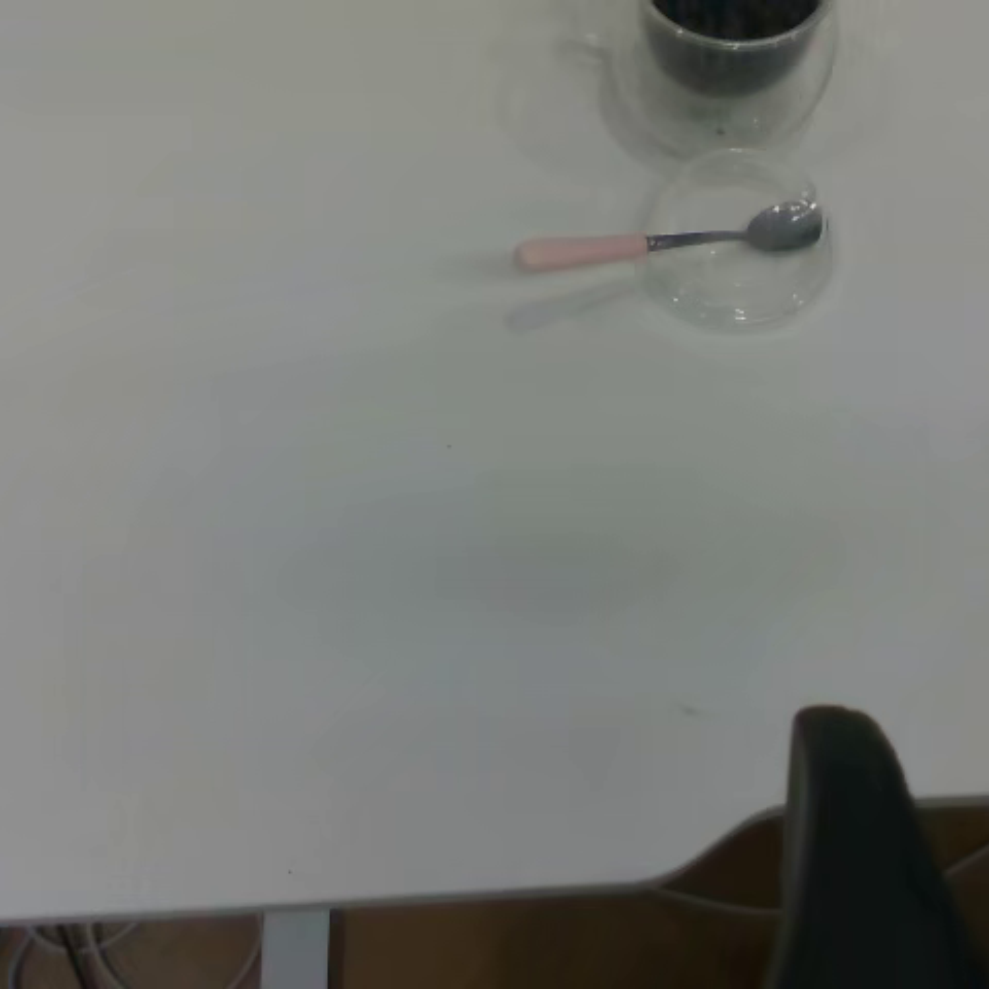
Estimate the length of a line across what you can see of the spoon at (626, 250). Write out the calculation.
Actual size ≈ 13.4 cm
Edges: (521, 266), (823, 221)
Size in pixels = √((823 - 521)² + (266 - 221)²) = 305 px
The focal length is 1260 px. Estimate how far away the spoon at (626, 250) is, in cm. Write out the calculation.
Distance from the camera = focal length · actual size / size in pixels = 1260 · 13.4 / 305 = 55.4 cm
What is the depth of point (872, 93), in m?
0.597
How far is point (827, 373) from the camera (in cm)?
53.4
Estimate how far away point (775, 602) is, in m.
0.491
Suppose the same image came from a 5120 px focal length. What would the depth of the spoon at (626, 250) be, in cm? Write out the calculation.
Distance from the camera = focal length · actual size / size in pixels = 5120 · 13.4 / 305 = 224.9 cm
